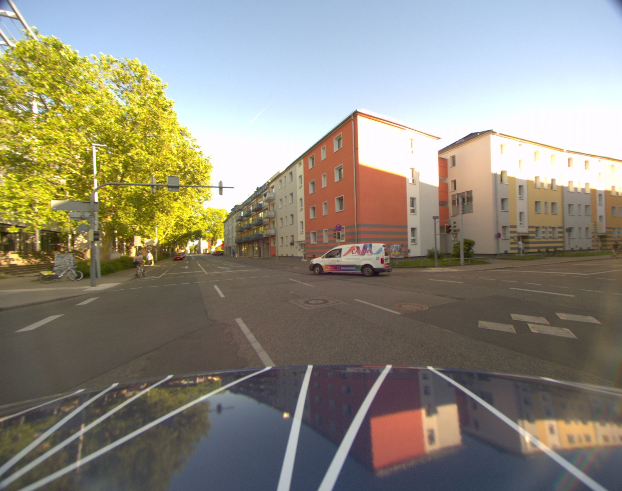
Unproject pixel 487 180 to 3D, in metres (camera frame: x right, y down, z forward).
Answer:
(17.15, -6.36, 22.89)

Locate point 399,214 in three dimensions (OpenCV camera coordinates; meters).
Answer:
(7.74, -2.72, 20.46)

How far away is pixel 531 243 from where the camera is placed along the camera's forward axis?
80.9 feet

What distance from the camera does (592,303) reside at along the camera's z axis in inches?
252

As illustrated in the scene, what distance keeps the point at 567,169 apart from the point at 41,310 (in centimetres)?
4511

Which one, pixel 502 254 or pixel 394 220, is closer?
pixel 394 220

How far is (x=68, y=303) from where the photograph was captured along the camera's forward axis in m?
8.79

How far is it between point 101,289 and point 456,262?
2215cm

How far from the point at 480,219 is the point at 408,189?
9.00 meters

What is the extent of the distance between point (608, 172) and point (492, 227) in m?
24.0

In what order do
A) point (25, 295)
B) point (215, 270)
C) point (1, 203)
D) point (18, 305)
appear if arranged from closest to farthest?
point (18, 305), point (25, 295), point (1, 203), point (215, 270)

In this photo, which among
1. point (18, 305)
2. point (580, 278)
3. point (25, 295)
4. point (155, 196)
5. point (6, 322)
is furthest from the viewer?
point (155, 196)

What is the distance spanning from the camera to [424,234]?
72.2ft

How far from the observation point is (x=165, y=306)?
716cm

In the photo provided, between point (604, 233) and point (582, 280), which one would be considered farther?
point (604, 233)

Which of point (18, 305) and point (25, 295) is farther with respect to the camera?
point (25, 295)

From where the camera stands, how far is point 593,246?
1151 inches

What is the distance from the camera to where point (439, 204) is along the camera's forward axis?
1084 inches

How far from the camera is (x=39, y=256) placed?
22.8 m

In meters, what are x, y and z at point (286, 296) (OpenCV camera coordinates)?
(-0.88, 1.78, 8.04)

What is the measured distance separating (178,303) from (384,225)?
16.4 meters

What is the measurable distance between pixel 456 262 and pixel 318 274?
414 inches

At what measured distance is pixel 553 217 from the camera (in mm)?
26376
